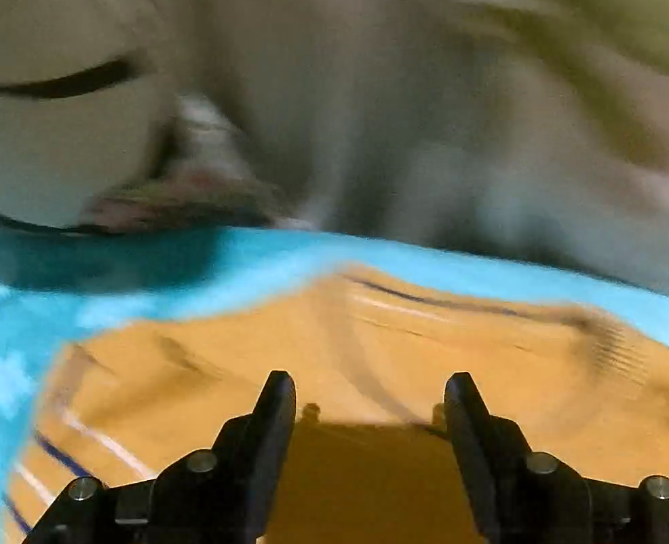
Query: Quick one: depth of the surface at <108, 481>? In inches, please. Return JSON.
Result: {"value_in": 5.8}
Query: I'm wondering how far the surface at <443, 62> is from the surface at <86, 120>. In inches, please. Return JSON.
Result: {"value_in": 6.0}
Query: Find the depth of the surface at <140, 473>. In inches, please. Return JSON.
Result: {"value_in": 5.9}
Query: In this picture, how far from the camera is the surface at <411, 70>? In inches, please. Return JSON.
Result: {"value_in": 6.1}
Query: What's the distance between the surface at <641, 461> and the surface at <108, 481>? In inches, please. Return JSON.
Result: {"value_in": 9.0}
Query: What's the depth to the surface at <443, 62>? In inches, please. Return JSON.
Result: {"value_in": 5.5}
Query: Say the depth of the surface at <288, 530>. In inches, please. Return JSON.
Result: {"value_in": 5.3}
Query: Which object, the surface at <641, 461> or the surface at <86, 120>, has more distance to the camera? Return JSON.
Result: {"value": "surface at <86, 120>"}
